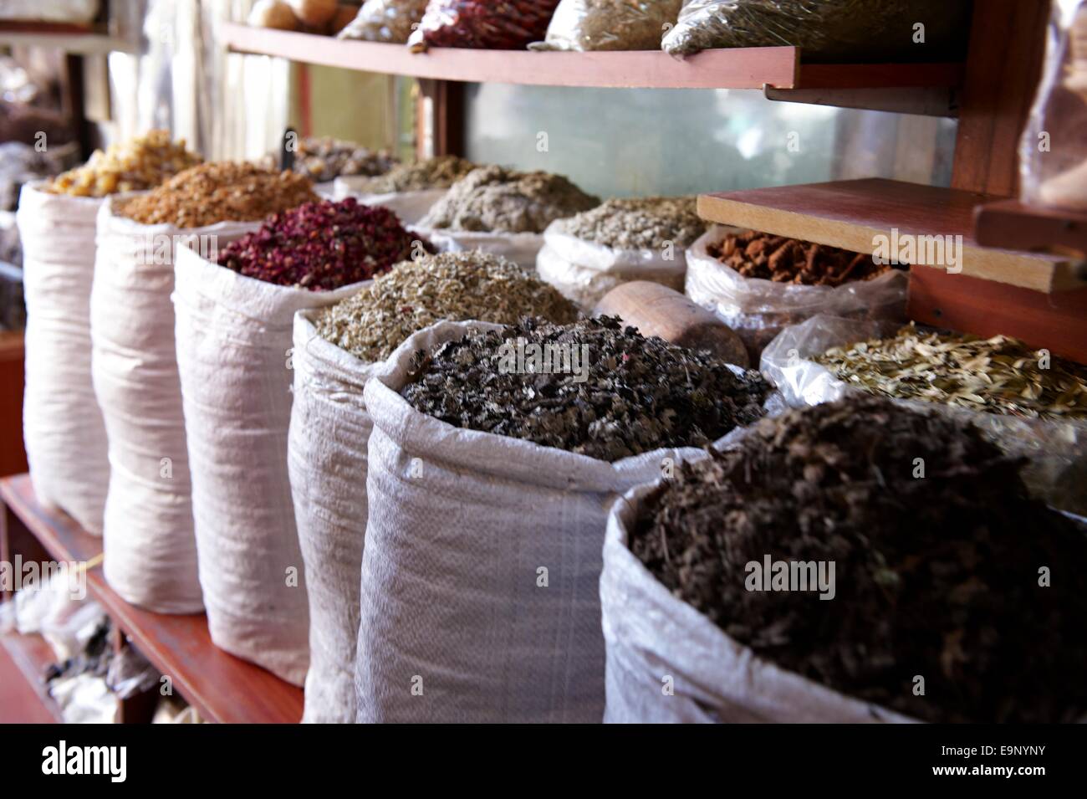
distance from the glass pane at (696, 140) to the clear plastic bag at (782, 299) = 0.68 meters
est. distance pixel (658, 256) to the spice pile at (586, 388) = 0.60 meters
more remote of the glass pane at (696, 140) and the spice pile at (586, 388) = the glass pane
